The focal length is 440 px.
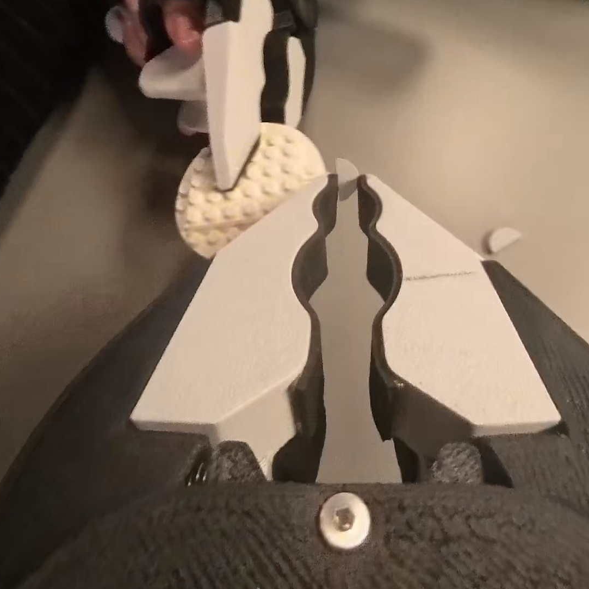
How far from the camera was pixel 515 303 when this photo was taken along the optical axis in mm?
82

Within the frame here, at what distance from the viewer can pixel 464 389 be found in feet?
0.229

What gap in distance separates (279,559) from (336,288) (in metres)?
0.150

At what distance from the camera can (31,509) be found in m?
0.065

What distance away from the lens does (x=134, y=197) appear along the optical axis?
9.34 inches

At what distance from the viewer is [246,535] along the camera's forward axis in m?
0.055

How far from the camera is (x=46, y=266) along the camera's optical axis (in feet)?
0.771

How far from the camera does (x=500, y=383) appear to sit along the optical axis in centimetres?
7.0

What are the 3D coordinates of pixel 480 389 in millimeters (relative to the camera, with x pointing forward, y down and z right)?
(69, 15, 30)

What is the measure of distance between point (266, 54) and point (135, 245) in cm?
11.4

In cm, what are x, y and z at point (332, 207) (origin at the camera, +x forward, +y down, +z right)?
(12.3, -2.5, 1.1)

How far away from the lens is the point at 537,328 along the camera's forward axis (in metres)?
0.077

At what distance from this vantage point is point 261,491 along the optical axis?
59mm

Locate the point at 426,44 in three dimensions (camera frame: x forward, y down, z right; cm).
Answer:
(22.9, -14.7, 7.7)
